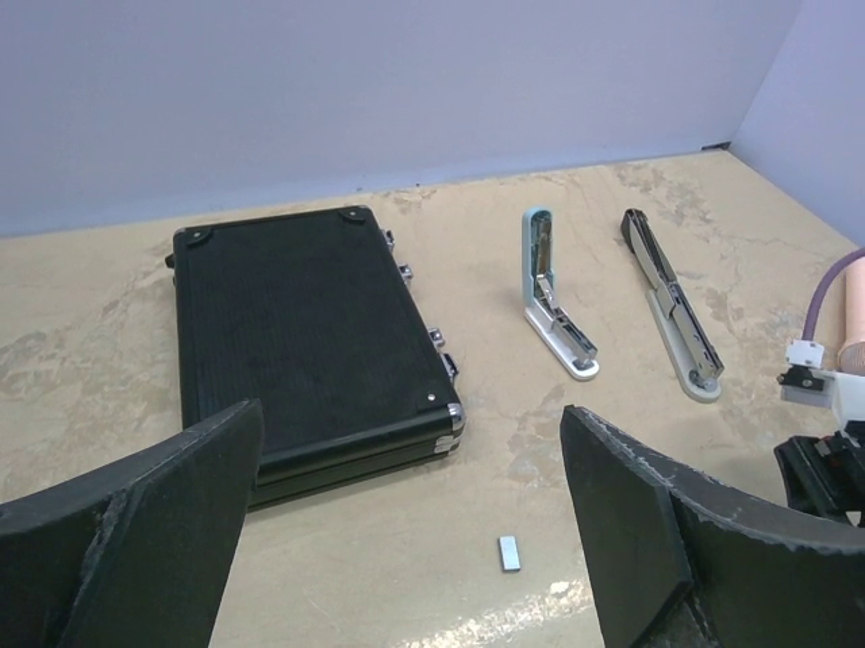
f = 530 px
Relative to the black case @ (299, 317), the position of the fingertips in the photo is lower.
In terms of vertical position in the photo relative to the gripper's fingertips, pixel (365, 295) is further up.
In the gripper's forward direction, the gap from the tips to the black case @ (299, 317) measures 9.1 in.
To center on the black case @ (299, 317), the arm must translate left.
